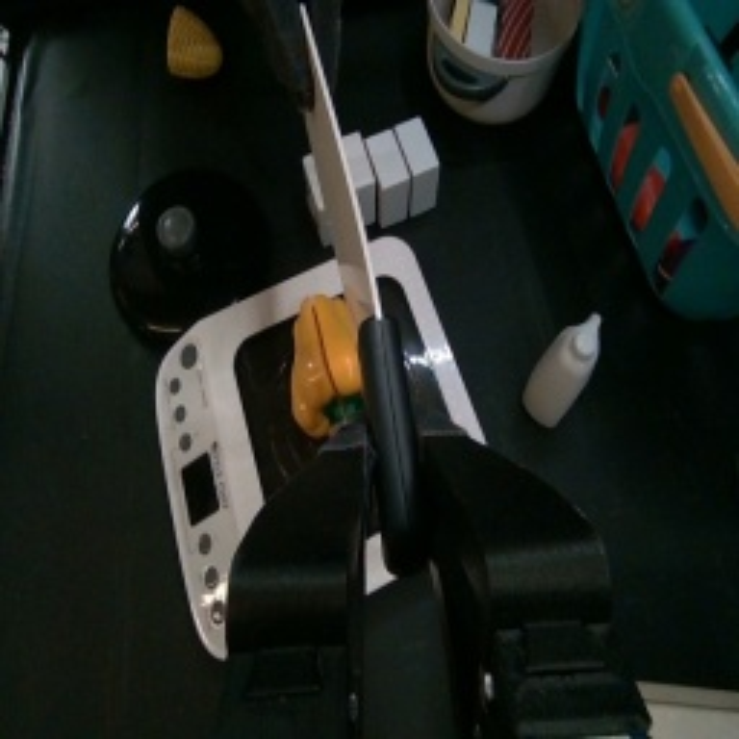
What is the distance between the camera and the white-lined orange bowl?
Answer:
I'd need a view that shows the white-lined orange bowl, and this one doesn't.
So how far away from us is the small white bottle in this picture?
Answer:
278 mm
